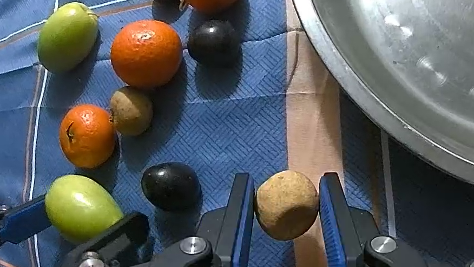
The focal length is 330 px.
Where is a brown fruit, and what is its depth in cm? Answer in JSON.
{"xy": [287, 204], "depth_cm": 10.4}
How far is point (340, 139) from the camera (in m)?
0.15
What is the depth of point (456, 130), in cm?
13.6
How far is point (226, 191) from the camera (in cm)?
15.8
